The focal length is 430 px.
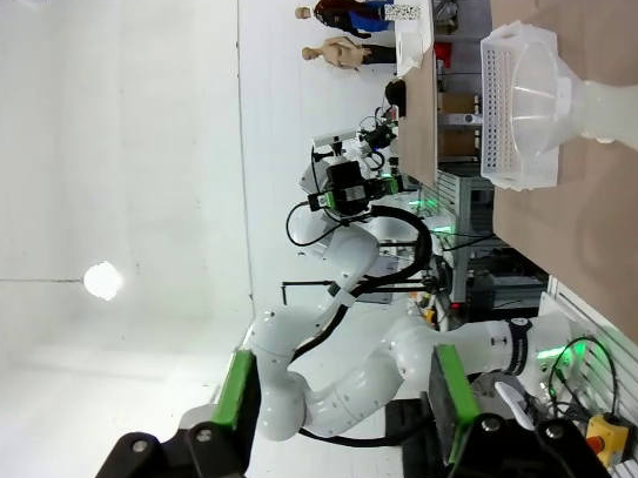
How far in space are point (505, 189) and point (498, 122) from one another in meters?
0.160

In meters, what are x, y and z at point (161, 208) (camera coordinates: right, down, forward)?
(-1.756, -0.350, 4.535)

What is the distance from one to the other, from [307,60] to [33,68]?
128.36 inches

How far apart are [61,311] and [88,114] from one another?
8.110 ft

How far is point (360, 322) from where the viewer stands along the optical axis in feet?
14.608

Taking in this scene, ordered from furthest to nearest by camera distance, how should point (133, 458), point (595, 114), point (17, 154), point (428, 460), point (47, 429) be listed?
point (17, 154)
point (47, 429)
point (428, 460)
point (595, 114)
point (133, 458)

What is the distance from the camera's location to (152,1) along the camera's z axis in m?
3.895

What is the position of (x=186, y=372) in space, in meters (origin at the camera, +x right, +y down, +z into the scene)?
(-1.276, 1.272, 3.806)

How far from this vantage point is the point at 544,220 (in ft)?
2.287

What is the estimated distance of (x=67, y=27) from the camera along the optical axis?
12.784 feet

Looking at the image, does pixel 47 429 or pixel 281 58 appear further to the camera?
pixel 281 58

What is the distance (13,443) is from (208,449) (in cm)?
390.3

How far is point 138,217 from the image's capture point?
4.551 metres

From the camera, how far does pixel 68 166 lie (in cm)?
433.5

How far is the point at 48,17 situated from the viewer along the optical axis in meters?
3.828

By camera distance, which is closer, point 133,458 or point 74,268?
point 133,458

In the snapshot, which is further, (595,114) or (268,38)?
(268,38)

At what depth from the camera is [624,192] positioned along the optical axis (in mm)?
449

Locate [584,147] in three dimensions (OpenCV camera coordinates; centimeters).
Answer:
(39.7, -14.1, 54.4)

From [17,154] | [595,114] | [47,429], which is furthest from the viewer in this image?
[17,154]

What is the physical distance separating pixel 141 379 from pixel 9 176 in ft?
9.825

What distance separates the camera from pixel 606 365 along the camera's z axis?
0.653 metres

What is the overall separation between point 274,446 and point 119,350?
2.251m
